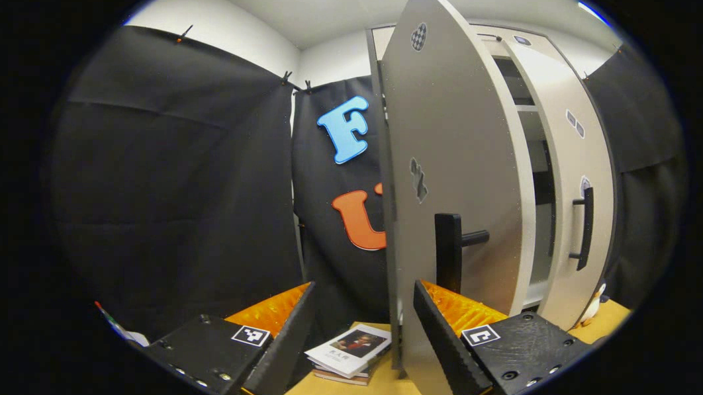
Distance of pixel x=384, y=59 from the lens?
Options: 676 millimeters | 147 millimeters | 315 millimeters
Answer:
315 millimeters
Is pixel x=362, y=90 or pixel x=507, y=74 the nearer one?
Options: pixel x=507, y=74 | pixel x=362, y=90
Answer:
pixel x=507, y=74
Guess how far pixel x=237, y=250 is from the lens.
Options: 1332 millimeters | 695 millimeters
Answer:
695 millimeters
